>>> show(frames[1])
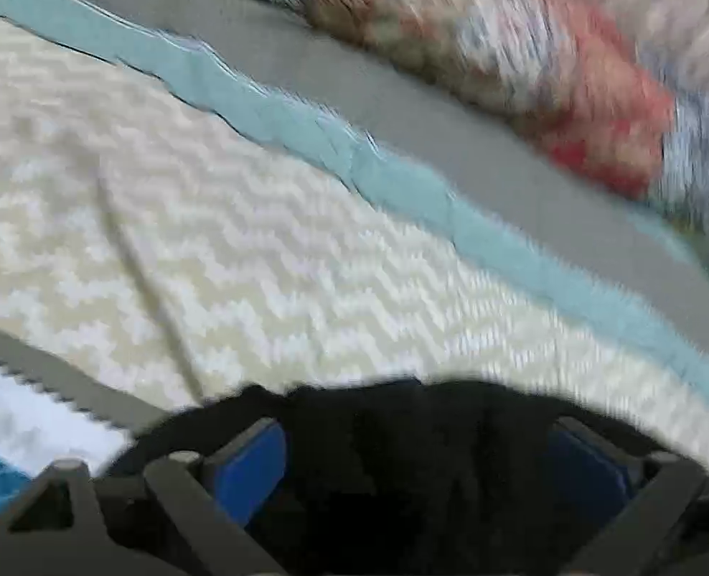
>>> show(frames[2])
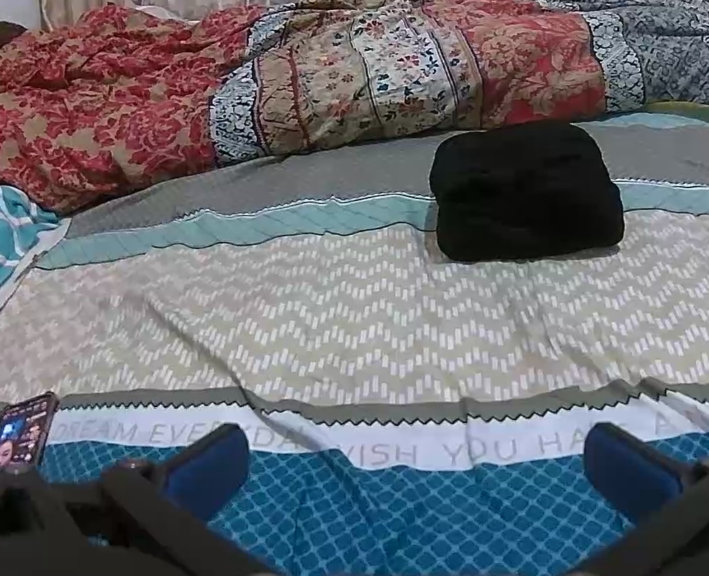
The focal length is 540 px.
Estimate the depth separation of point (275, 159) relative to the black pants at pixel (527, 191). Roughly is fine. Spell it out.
Three hundred twenty-seven millimetres.
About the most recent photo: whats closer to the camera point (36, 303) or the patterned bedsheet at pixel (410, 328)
The patterned bedsheet at pixel (410, 328).
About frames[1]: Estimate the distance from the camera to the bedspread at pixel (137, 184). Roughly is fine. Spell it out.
Three hundred fourteen millimetres.
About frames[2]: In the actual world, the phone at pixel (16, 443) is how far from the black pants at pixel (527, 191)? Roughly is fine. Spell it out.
Five hundred twenty-one millimetres.
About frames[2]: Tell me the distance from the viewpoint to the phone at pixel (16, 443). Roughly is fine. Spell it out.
Three hundred eighty-seven millimetres.
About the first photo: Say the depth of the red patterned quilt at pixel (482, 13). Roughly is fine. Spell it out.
Five hundred eighty-nine millimetres.
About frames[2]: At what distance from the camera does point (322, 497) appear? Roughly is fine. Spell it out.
Three hundred eleven millimetres.
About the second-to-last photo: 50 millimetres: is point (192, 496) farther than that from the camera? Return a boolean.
True
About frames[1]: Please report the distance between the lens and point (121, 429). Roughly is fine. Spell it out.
Two hundred twenty-four millimetres.
